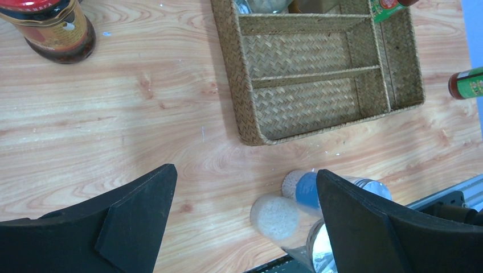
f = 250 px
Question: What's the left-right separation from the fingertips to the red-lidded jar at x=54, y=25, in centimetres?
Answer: 16.2 centimetres left.

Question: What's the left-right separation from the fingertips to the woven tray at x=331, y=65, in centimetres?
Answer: 14.8 centimetres right.

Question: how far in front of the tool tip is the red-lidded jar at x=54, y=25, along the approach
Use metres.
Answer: About 0.118 metres.

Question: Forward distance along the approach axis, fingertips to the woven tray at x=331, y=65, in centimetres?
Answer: About 30.6 centimetres.

